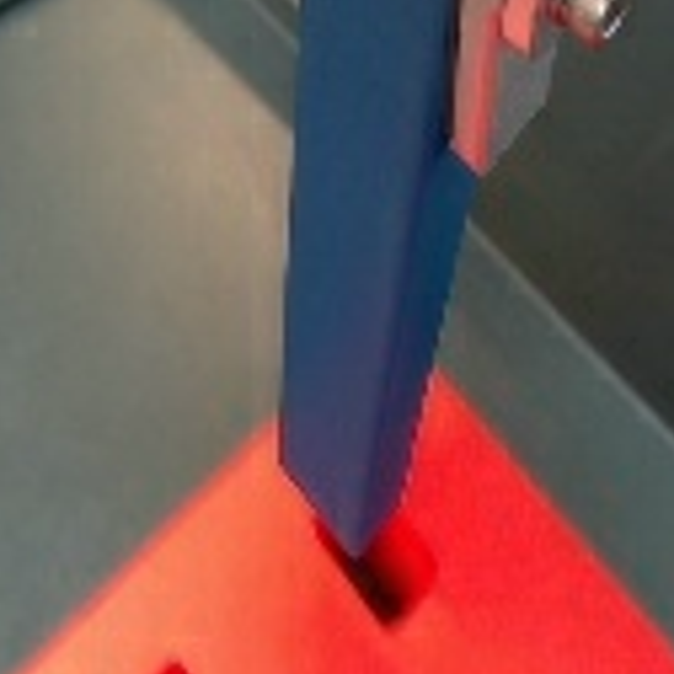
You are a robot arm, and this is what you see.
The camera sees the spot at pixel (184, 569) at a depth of 10.3 in.
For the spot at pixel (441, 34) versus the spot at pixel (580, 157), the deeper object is the spot at pixel (580, 157).
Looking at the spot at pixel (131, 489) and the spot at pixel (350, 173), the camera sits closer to the spot at pixel (350, 173).
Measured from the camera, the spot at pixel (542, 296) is 14.5 in away.
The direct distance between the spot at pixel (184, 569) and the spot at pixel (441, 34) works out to 6.8 in.
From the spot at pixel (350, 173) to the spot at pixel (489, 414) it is 8.0 in.
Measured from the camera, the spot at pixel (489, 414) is 13.5 in away.
